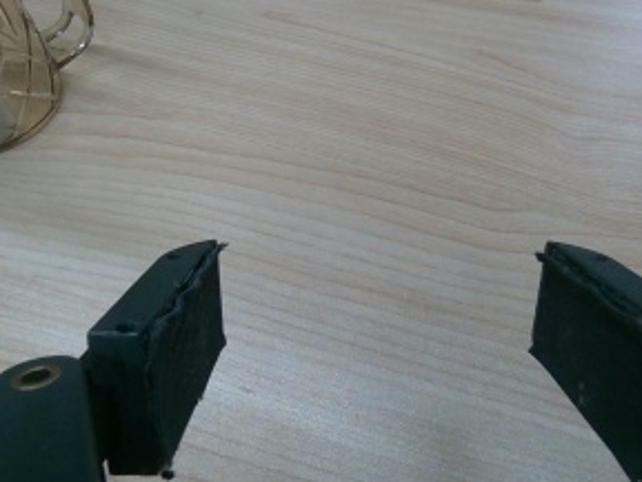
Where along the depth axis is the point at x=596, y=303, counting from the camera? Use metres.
0.08 metres

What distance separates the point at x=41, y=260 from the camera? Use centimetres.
18 centimetres

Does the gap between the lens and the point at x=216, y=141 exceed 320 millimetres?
No

